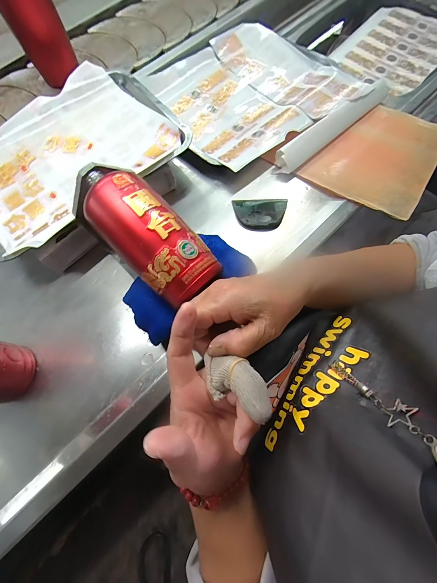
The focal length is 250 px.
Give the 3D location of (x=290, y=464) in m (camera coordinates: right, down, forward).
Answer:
(0.057, 0.136, 0.196)

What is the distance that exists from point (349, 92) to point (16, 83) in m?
0.66

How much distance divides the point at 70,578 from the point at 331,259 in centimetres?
63.3

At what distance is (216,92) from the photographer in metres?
0.52

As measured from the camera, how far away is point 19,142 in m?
0.43

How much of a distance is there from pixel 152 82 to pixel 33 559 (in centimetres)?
89.1

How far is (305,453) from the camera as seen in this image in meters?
0.19

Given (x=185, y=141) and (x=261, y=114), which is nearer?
(x=185, y=141)

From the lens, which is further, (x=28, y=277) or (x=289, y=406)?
(x=28, y=277)

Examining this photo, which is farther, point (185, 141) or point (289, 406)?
point (185, 141)

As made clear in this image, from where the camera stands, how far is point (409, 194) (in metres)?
0.40

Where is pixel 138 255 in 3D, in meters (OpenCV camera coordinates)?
(-0.088, -0.040, 0.276)

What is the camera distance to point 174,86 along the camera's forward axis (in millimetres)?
512

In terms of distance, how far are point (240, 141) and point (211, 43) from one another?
30.1cm

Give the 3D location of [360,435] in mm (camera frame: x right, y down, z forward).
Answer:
(94, 95, 165)

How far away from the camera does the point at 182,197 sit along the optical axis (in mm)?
449

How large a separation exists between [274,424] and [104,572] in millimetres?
443

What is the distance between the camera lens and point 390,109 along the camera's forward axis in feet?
1.53

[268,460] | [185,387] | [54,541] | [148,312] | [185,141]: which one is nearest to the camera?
[185,387]

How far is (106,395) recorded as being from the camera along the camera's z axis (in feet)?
1.10

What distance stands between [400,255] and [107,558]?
63.6 centimetres

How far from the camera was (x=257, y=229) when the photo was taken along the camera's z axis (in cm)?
40.0

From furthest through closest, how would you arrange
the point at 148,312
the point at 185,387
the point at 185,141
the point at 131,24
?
the point at 131,24 > the point at 185,141 > the point at 148,312 > the point at 185,387
